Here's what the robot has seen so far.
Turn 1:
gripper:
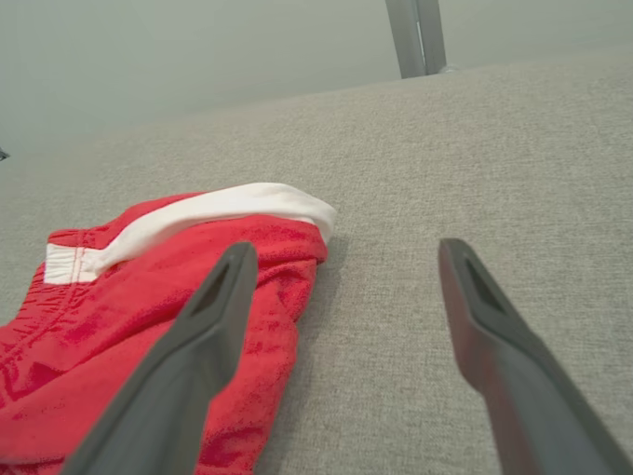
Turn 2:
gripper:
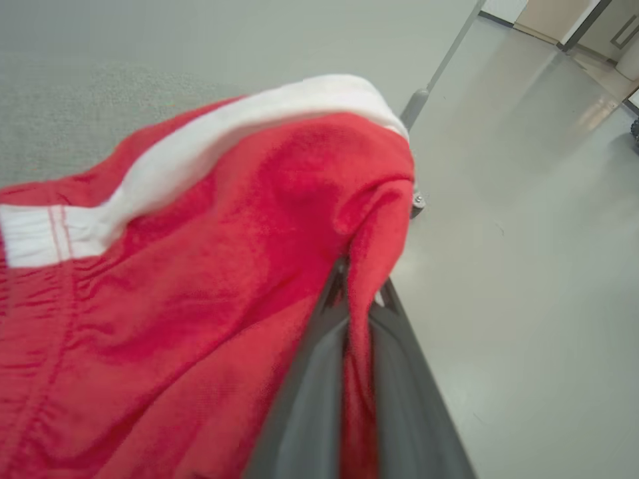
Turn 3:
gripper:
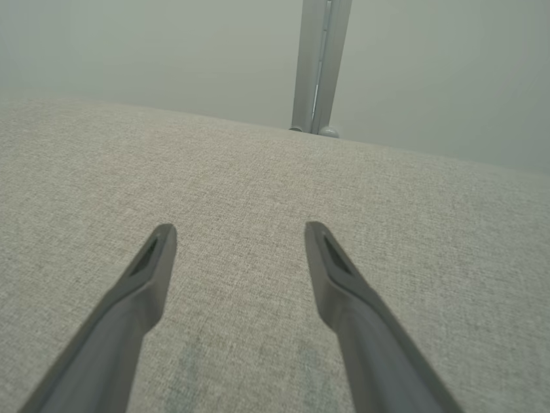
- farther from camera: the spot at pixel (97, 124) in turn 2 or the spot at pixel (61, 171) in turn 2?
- the spot at pixel (97, 124) in turn 2
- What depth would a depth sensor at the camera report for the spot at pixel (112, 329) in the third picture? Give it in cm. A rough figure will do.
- approx. 7 centimeters
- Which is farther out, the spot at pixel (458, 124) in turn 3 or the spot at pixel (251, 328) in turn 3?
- the spot at pixel (458, 124) in turn 3
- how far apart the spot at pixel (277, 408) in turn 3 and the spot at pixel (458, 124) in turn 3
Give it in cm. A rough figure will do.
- approx. 58 centimeters
